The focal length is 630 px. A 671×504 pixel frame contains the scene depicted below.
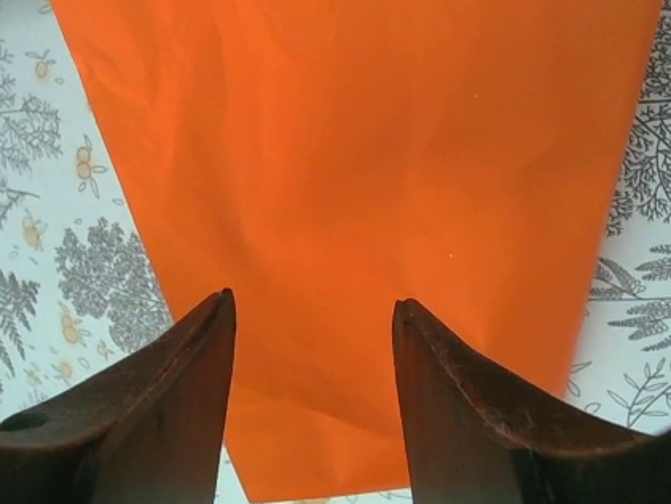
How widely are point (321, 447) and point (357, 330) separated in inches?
1.53

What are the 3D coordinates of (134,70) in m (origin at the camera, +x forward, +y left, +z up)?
(0.172, 0.056, 0.051)

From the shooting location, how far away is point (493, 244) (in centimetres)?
18.8

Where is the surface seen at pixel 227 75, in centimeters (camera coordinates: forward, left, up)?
(17.2, 3.0, 4.9)

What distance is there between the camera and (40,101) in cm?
32.7

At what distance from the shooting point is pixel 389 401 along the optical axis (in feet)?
0.625

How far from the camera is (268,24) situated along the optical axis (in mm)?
172

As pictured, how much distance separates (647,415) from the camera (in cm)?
22.3

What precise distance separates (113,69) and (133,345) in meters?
0.195

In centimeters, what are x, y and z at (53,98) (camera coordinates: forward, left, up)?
(32.3, 14.9, 8.1)

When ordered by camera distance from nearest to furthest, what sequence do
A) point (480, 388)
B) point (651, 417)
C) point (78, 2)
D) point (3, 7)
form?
1. point (480, 388)
2. point (78, 2)
3. point (651, 417)
4. point (3, 7)

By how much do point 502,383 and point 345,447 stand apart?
0.111 meters

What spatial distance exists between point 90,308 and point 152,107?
0.202 meters

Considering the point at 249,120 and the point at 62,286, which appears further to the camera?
the point at 62,286

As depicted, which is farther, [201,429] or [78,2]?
[78,2]

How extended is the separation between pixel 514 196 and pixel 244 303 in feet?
0.279

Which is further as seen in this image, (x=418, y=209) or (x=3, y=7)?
(x=3, y=7)

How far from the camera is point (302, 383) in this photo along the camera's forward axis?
0.611 feet

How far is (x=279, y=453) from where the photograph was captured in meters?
0.192

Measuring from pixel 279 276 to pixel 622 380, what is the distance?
0.131 meters

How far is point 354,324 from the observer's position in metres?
0.185

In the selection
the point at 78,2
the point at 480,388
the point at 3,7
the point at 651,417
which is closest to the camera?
the point at 480,388

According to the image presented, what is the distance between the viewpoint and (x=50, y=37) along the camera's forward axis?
12.42 inches
